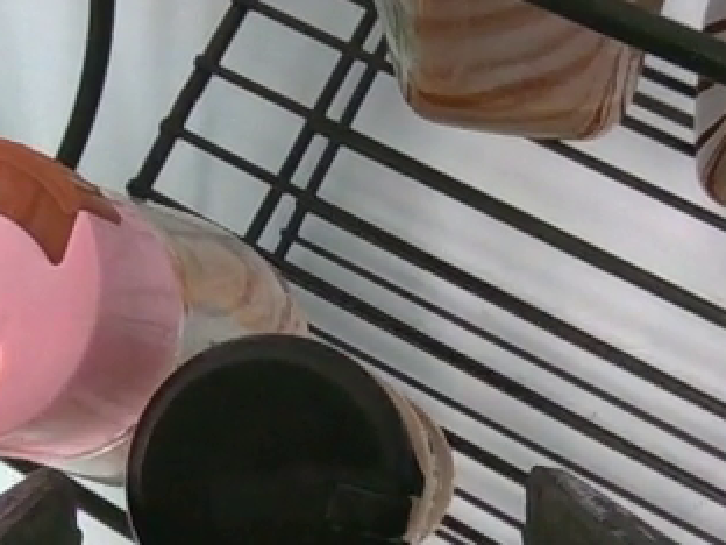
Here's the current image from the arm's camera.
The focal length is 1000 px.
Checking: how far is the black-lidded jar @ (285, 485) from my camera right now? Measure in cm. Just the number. 13.2
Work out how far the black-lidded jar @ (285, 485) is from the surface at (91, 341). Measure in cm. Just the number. 3.4
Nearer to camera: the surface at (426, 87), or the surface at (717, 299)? surface at (426, 87)
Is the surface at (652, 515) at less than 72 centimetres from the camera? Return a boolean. true
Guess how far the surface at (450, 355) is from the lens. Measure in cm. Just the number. 37.4
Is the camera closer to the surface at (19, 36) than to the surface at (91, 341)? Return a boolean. false
